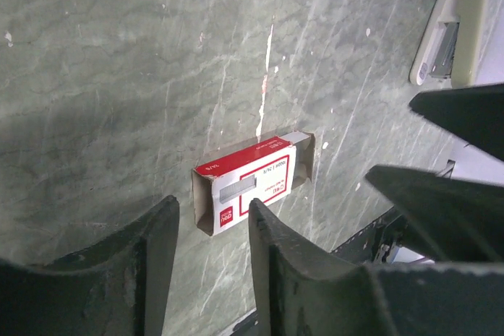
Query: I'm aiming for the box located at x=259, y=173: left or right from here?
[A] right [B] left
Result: [A] right
